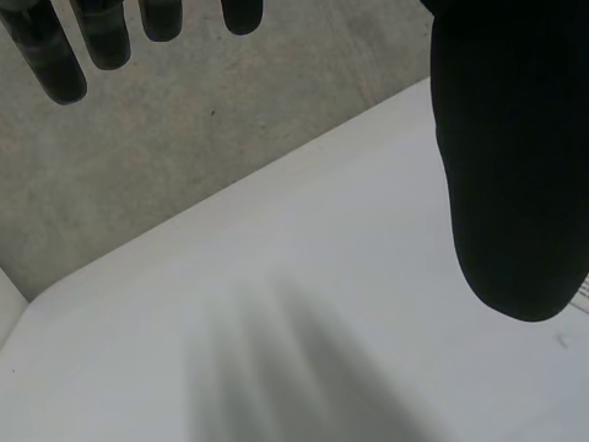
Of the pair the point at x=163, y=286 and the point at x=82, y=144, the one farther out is the point at x=82, y=144.
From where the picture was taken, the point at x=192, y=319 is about 37.9 centimetres away.
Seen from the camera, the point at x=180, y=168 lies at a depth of 65.6 centimetres.
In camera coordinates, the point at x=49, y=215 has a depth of 63.0 centimetres.
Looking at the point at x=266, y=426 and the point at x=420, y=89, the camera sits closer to the point at x=266, y=426.
